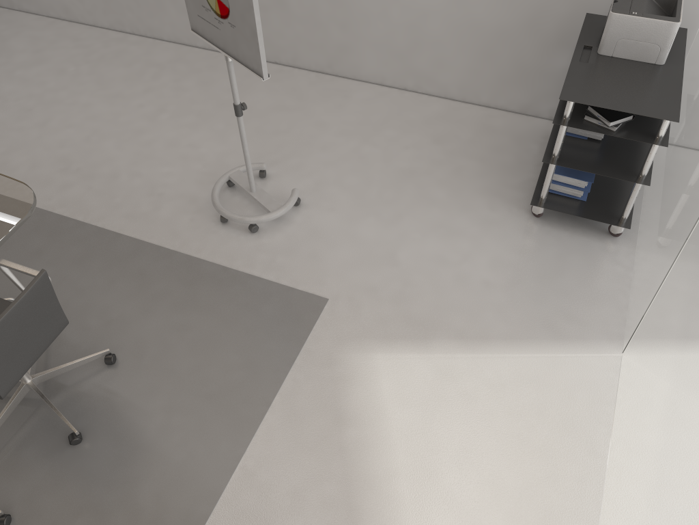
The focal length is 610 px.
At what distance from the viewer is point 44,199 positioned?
3.91m

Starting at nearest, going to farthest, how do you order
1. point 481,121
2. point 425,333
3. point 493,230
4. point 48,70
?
point 425,333, point 493,230, point 481,121, point 48,70

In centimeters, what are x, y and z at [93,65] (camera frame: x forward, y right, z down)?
(501, -212, -163)

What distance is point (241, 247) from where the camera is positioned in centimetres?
359

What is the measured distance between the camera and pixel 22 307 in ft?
7.75

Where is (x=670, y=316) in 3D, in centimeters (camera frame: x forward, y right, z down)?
(233, 123, 21)

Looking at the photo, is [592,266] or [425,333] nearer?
[425,333]

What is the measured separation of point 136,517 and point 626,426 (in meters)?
2.09

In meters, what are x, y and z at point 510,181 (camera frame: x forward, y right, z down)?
(3.93, 1.05, -0.53)

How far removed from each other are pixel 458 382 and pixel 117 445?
63.9 inches

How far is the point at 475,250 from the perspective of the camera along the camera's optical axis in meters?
3.53

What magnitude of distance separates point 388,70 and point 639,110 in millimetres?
2118

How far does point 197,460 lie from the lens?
271cm

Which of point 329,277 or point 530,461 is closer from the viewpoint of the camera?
point 530,461

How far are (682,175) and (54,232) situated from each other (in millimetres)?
3488

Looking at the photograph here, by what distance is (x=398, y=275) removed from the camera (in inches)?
135

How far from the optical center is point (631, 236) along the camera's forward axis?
358 centimetres

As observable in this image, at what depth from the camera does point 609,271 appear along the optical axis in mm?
3404

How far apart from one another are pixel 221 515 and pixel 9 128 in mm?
3409

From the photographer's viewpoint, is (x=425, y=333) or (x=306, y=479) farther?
(x=425, y=333)

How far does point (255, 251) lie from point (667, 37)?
250 centimetres

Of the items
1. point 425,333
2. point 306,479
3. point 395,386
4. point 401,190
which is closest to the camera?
point 306,479

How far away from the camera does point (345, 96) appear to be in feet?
15.2
